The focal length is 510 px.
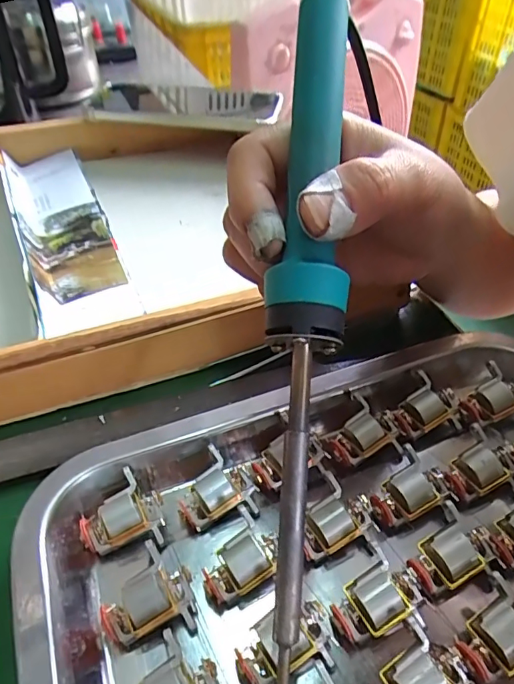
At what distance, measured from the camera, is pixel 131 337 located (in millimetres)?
249

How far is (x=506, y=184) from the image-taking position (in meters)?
0.257

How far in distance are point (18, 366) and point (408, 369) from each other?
0.186m

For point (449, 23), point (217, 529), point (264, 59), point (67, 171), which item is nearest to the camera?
point (217, 529)

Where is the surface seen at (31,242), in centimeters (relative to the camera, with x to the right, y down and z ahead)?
(-15.2, -6.7, 35.2)

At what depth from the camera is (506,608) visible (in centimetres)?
17.0

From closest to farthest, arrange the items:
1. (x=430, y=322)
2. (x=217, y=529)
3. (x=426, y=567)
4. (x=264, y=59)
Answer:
1. (x=426, y=567)
2. (x=217, y=529)
3. (x=430, y=322)
4. (x=264, y=59)

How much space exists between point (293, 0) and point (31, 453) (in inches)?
26.14

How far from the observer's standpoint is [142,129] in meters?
0.464

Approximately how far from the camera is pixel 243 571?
0.184m

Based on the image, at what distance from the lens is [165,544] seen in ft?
0.675

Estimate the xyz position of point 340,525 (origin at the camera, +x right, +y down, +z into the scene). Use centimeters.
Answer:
(3.2, 7.2, 19.5)

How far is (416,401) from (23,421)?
194 mm

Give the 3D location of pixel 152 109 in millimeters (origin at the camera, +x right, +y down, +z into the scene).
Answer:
(-231, -513, 1162)

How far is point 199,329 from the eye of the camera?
0.260m

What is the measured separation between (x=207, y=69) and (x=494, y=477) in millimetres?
1242

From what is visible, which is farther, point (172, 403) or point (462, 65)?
point (462, 65)

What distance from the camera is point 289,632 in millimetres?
150

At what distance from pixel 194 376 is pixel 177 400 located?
0.074 feet

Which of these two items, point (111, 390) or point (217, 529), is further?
point (111, 390)

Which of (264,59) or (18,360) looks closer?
(18,360)

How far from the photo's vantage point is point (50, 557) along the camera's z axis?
190 millimetres

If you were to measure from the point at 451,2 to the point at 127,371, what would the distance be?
6.258 ft
